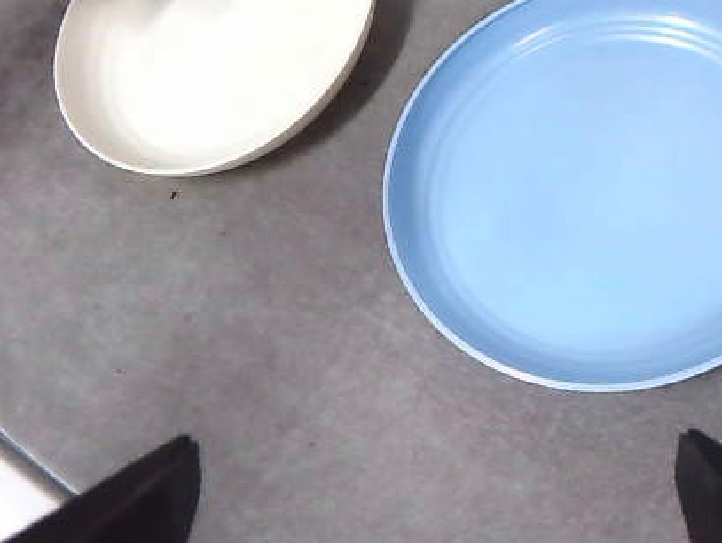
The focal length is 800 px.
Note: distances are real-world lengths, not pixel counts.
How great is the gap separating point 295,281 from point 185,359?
6.7cm

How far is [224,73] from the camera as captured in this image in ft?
1.51

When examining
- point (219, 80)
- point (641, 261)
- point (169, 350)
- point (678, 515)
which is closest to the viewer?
point (678, 515)

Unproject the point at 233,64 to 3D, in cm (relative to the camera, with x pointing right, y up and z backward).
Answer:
(-7.1, 11.7, -46.0)

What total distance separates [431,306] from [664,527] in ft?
0.43

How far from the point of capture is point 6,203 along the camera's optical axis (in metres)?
0.49

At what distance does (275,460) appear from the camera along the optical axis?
0.37 m

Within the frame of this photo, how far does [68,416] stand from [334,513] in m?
0.15

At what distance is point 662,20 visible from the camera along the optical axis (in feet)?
1.20

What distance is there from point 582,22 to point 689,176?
3.71 inches

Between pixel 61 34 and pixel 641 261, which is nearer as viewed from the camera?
pixel 641 261

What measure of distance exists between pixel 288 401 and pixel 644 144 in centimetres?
20.4

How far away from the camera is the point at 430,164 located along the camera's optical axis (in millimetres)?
383

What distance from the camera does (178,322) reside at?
0.42 metres

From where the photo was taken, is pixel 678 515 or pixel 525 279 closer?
pixel 678 515

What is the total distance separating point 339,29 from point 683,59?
0.597 feet

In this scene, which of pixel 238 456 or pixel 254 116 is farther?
pixel 254 116

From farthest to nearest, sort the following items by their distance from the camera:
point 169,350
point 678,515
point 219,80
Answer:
point 219,80 > point 169,350 > point 678,515

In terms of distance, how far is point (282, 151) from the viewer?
0.43 m

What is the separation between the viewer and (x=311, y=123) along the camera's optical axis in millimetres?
431

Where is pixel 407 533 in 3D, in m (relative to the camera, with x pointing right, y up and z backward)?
(0.020, -0.111, -0.340)

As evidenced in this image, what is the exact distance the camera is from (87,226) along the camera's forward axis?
463mm

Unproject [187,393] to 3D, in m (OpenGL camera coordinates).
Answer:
(-0.084, -0.060, -0.403)
